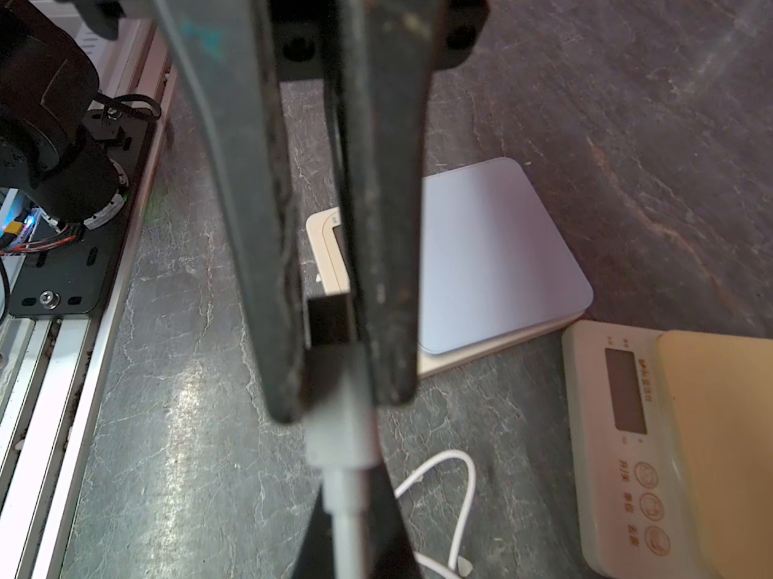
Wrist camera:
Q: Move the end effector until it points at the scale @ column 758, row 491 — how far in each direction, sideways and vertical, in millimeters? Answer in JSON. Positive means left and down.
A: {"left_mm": -221, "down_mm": 122}
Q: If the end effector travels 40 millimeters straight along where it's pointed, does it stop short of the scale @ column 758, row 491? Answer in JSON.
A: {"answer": true}
